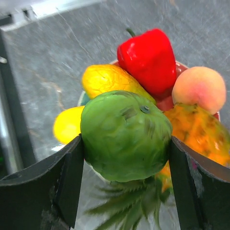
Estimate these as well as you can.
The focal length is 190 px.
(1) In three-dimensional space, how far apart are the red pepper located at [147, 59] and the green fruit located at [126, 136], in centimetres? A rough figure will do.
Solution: approx. 15 cm
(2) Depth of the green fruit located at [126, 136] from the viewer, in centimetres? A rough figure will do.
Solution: approx. 12 cm
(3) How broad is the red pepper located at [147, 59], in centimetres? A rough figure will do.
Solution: approx. 6 cm
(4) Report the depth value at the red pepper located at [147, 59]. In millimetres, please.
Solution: approx. 242 mm
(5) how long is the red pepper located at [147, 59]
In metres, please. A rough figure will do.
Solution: approx. 0.10 m
